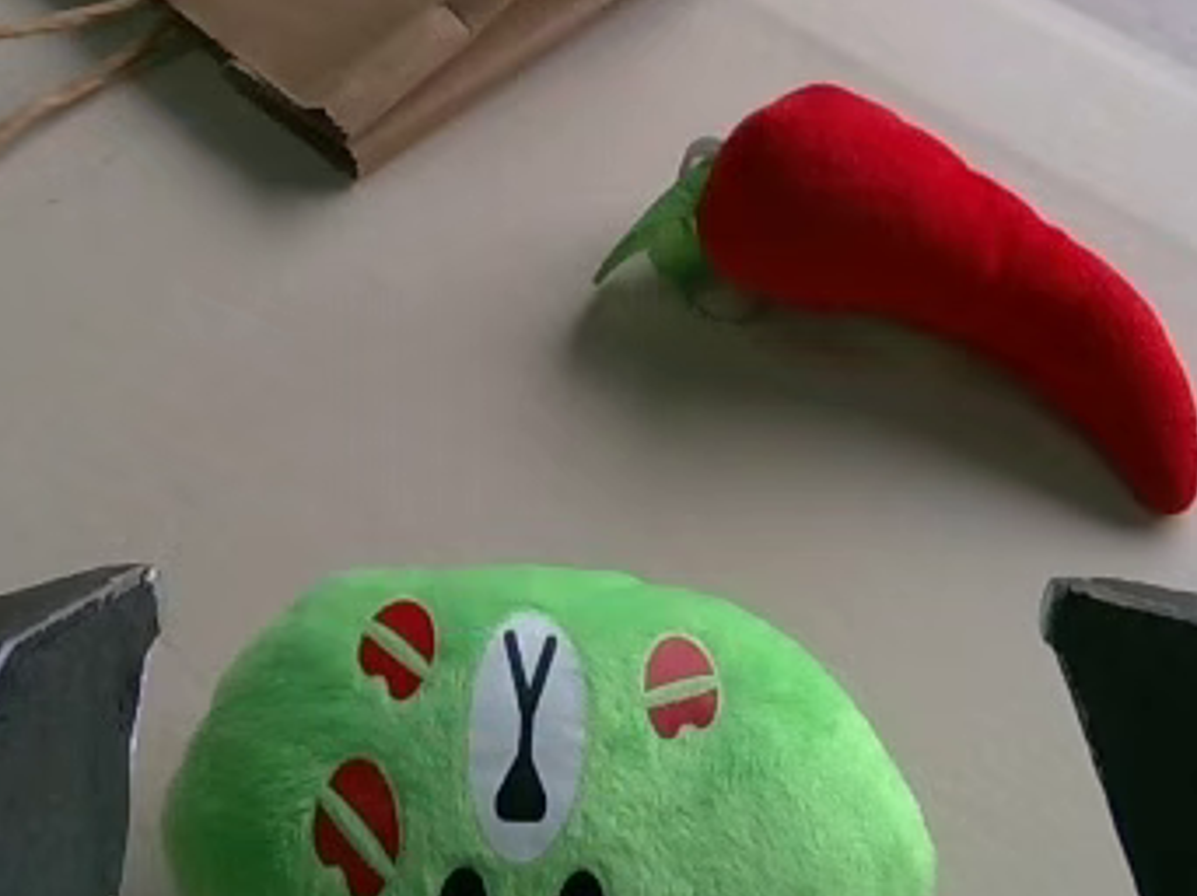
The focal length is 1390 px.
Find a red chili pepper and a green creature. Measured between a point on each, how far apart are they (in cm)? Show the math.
Red chili pepper: at (834, 204), depth ≈ 23.8 cm
Green creature: at (554, 862), depth ≈ 14.3 cm
Gap across the image ≈ 10.0 cm
Depth gap = 23.8 − 14.3 = 9.5 cm
Total distance = √(gap across the image² + depth gap²) = √(10.0² + 9.5²) = 13.8 cm
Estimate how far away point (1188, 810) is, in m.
0.086
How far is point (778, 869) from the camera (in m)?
0.147
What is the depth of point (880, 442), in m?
0.238
